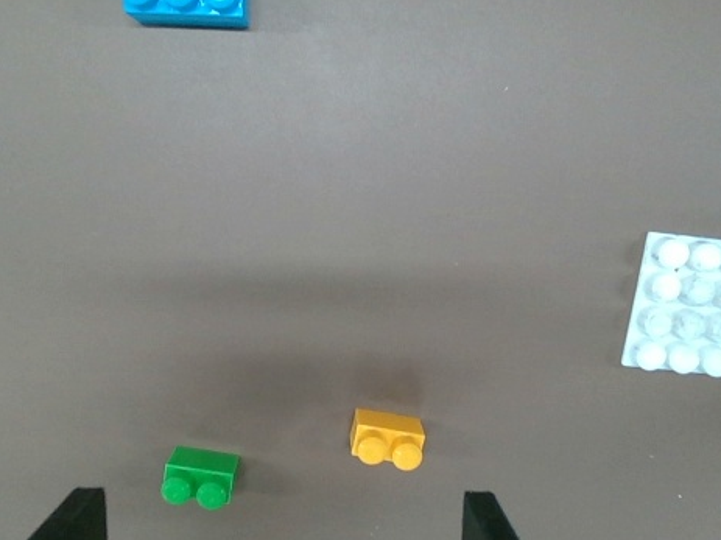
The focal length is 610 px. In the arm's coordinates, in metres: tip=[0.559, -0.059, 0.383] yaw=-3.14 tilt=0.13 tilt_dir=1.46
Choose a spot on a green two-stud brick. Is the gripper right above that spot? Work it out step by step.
Green two-stud brick: at (198, 472)
Going straight down, the gripper lands at: (320, 250)
Error right in the picture ~ -0.112 m
Error up in the picture ~ -0.195 m
Picture right, in the arm's axes = (cos(yaw), sin(yaw)) = (cos(-3.14), sin(-3.14)) = (-1.000, -0.002)
Picture up, in the arm's axes = (-sin(yaw), cos(yaw)) = (0.002, -1.000)
Move = error right * picture right + error up * picture up = -0.112 * (-1.000, -0.002) + (-0.195) * (0.002, -1.000) = (0.112, 0.195) m
Target = tip + move = (0.559, -0.059) + (0.112, 0.195) = (0.671, 0.136) m
Distance to move = sqrt(0.112**2 + 0.195**2) = 0.225 m
Lined up (within 0.02 m)? 0.225 >= 0.02, so no
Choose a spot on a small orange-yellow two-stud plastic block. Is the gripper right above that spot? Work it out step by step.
Small orange-yellow two-stud plastic block: at (380, 436)
Going straight down, the gripper lands at: (320, 250)
Error right in the picture ~ 0.053 m
Error up in the picture ~ -0.164 m
Picture right, in the arm's axes = (cos(yaw), sin(yaw)) = (cos(-3.14), sin(-3.14)) = (-1.000, -0.002)
Picture up, in the arm's axes = (-sin(yaw), cos(yaw)) = (0.002, -1.000)
Move = error right * picture right + error up * picture up = 0.053 * (-1.000, -0.002) + (-0.164) * (0.002, -1.000) = (-0.053, 0.164) m
Target = tip + move = (0.559, -0.059) + (-0.053, 0.164) = (0.506, 0.105) m
Distance to move = sqrt((-0.053)**2 + 0.164**2) = 0.172 m
Lined up (within 0.02 m)? 0.172 >= 0.02, so no
